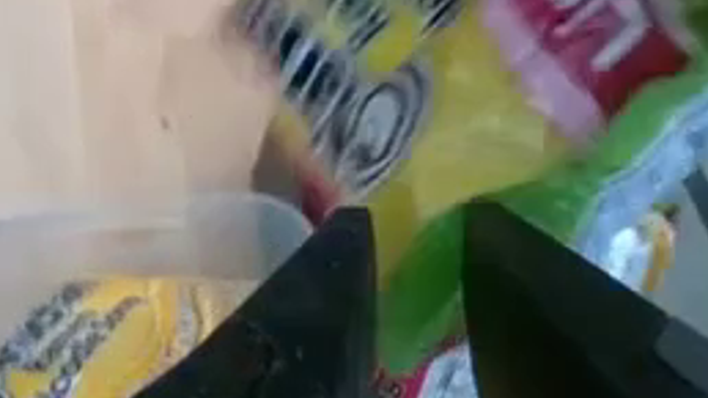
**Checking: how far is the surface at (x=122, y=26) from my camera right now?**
roughly 44.5 cm

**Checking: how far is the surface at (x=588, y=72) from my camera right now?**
roughly 11.3 cm

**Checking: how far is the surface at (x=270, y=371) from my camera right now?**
roughly 6.7 cm

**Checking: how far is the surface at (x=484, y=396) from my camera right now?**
roughly 9.9 cm

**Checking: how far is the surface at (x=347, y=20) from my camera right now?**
roughly 13.0 cm

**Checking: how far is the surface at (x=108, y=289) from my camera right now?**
roughly 31.2 cm

